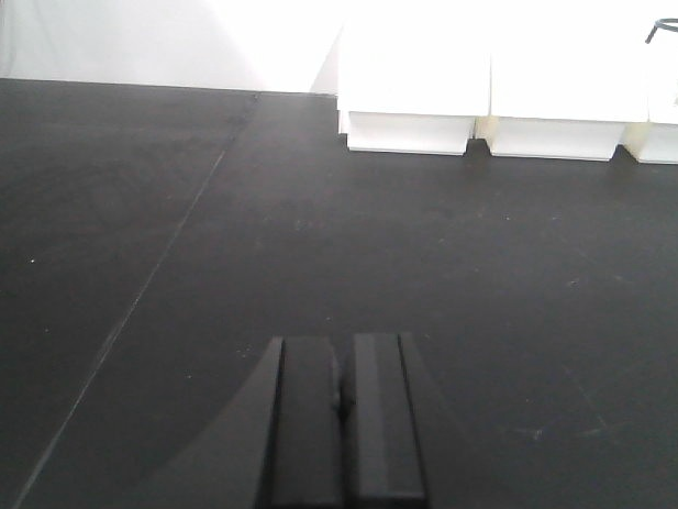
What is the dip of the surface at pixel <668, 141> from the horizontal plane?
Roughly 69 deg

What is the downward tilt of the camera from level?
Roughly 34 deg

